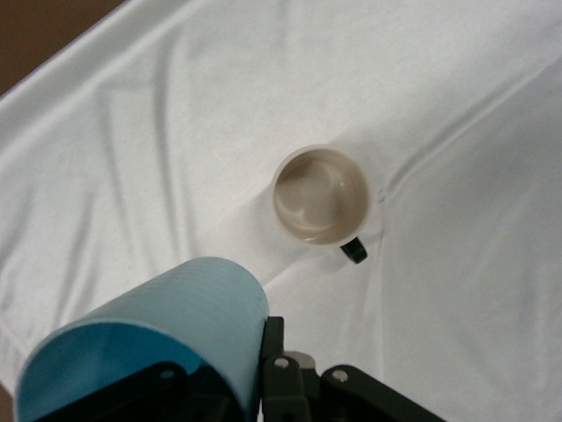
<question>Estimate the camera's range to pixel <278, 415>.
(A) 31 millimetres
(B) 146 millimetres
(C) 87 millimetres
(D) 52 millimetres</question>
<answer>C</answer>
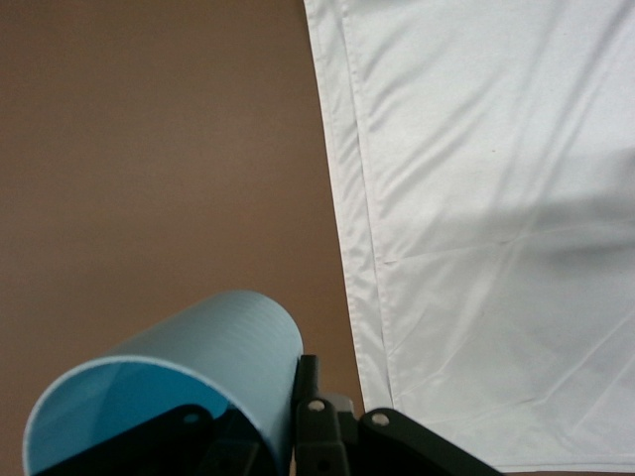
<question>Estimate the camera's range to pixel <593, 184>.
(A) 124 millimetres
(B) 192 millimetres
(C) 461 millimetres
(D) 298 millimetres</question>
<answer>C</answer>
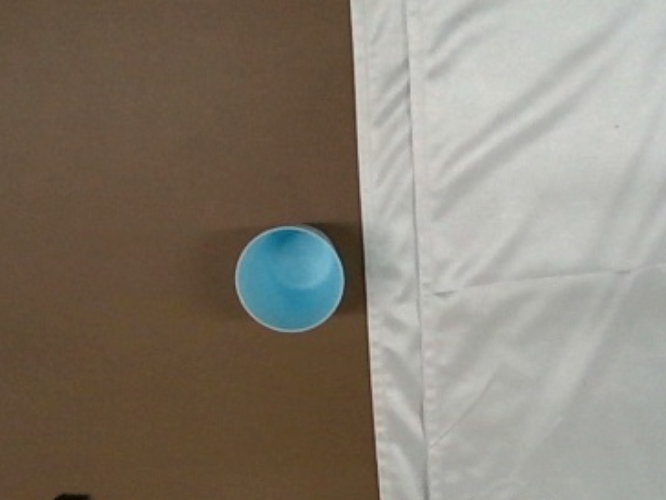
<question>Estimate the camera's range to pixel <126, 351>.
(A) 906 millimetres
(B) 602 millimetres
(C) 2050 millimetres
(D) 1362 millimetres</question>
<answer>B</answer>
